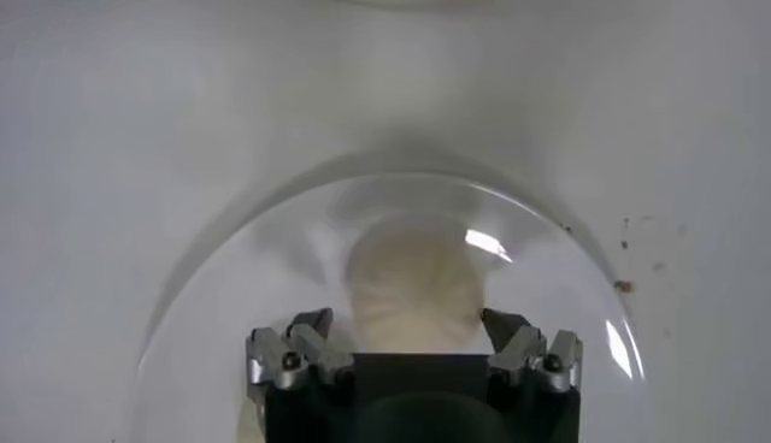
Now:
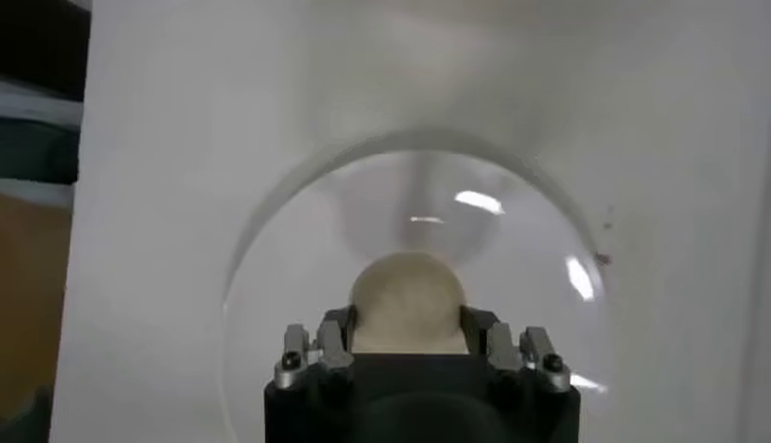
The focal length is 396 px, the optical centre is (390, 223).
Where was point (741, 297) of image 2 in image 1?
out of view
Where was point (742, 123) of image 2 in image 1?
out of view
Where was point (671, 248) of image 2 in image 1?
[703, 265]
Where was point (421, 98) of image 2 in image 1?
[381, 109]
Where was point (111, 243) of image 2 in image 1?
out of view
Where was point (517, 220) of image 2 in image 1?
[517, 252]
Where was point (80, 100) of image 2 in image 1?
out of view
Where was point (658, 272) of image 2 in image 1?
[691, 296]
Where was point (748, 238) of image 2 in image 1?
out of view
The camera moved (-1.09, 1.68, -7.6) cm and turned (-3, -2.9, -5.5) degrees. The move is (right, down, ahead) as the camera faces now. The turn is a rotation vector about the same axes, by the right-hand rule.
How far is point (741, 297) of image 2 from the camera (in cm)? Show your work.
Match in image 1: out of view, so can't triangulate
Depth by eye ≈ 37.1 cm
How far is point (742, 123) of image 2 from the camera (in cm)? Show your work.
Match in image 1: out of view, so can't triangulate
Depth by eye ≈ 36.4 cm
